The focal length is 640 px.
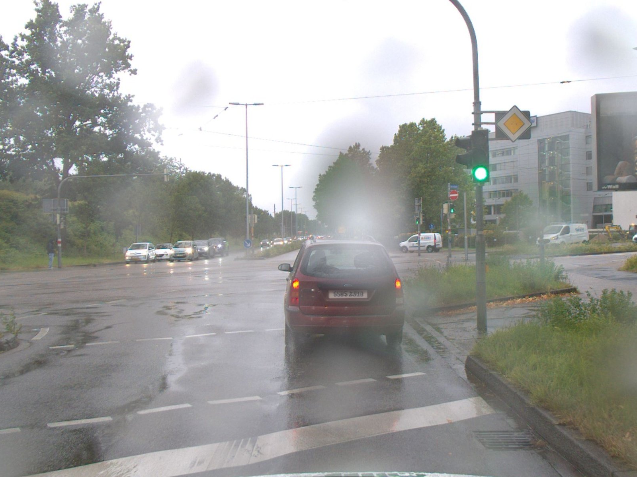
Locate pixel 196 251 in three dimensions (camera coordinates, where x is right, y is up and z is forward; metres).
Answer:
(-9.32, -0.96, 49.67)

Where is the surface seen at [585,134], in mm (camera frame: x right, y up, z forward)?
(4197, 1549, 9930)

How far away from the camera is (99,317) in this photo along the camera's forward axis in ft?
41.5

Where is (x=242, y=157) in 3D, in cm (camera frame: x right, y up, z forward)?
(-522, 528, 4423)

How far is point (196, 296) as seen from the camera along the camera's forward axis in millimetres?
16675

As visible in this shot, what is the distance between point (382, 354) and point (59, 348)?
4.52m

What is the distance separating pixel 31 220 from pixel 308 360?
197ft

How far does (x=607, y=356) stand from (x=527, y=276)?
27.3 ft

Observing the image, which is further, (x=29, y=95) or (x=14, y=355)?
(x=29, y=95)

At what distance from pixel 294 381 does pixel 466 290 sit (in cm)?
633

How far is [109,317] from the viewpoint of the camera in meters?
12.7

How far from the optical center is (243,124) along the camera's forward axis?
145 feet

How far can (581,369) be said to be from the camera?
18.8 feet

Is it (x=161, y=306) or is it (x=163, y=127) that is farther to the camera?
(x=163, y=127)

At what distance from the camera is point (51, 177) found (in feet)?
185

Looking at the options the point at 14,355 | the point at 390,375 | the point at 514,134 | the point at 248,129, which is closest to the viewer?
the point at 390,375

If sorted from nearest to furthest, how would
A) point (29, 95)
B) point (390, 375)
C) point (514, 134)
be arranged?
point (390, 375) < point (514, 134) < point (29, 95)

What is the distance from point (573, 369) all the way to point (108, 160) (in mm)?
53269

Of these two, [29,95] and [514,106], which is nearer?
[514,106]

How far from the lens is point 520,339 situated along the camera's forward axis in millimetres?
7227

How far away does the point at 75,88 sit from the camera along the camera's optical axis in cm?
5519

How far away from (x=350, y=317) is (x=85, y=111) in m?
50.7

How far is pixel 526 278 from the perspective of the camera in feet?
47.0
